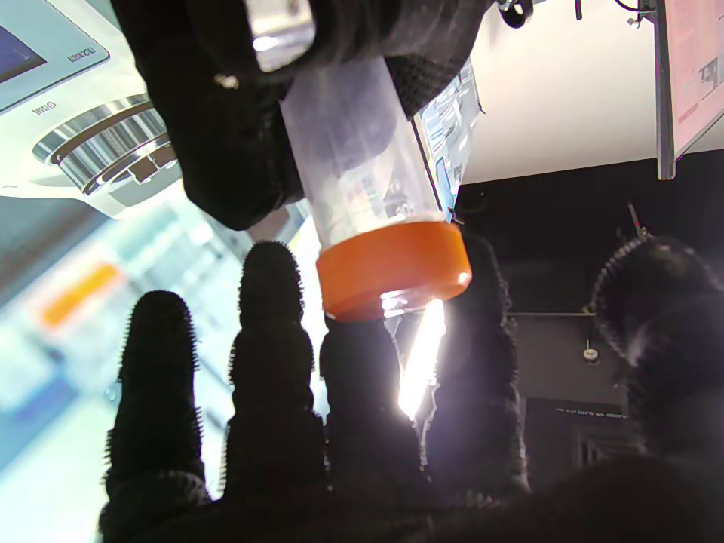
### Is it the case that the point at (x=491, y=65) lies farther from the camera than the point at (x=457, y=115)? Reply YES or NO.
YES

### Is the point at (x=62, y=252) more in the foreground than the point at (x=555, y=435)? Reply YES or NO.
YES

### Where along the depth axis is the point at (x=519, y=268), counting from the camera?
3.66 meters

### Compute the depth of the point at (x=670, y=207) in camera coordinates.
3.45 meters

